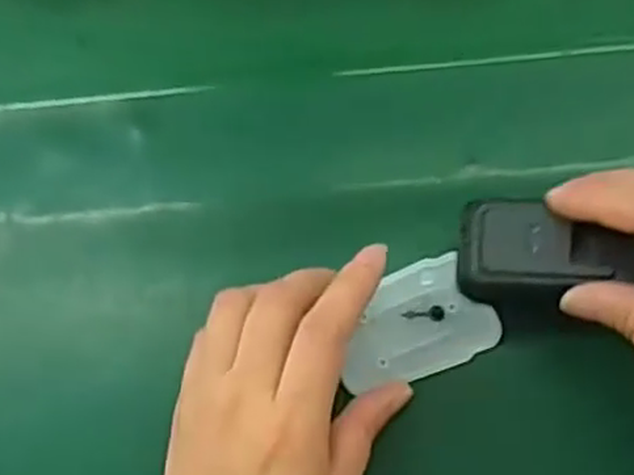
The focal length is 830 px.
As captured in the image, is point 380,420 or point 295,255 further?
point 295,255

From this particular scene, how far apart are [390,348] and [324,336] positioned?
0.204ft

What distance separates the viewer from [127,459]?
1.194 ft

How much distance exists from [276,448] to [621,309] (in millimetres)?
130

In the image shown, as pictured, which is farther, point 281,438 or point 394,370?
point 394,370

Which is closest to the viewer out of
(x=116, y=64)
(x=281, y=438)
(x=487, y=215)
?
(x=281, y=438)

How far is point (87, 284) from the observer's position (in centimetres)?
35.9

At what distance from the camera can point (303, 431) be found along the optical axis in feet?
0.916

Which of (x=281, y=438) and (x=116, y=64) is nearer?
(x=281, y=438)

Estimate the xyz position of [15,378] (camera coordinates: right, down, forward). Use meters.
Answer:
(-0.126, 0.060, 0.362)

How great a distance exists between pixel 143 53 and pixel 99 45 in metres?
0.021

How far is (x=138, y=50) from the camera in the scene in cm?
41.4

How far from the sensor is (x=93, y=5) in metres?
0.409

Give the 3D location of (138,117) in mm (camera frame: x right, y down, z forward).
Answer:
(-75, -50, 375)

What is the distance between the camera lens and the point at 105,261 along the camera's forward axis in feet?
1.176

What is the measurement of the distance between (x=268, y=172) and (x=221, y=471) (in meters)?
0.151

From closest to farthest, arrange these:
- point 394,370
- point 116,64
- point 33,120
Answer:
point 394,370 < point 33,120 < point 116,64

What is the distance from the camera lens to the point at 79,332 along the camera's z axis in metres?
0.361

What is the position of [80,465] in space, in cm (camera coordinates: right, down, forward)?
(-10.0, 9.8, 36.2)

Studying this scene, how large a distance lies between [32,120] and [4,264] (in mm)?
63

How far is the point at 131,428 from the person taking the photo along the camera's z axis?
1.193 feet

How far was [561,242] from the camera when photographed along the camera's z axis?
11.66 inches

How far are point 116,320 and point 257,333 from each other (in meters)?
0.087
